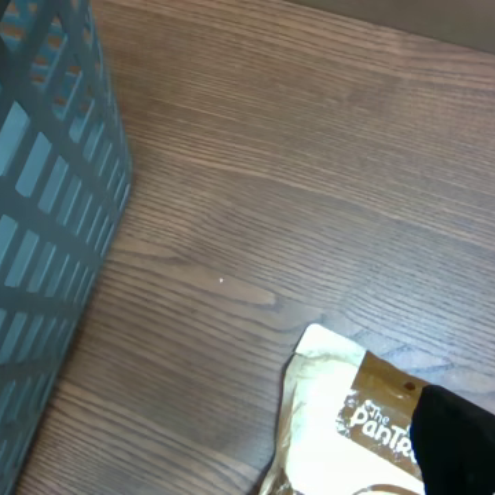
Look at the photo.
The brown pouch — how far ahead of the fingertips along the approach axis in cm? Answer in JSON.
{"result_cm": 12.8}

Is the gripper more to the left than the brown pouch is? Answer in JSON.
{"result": true}

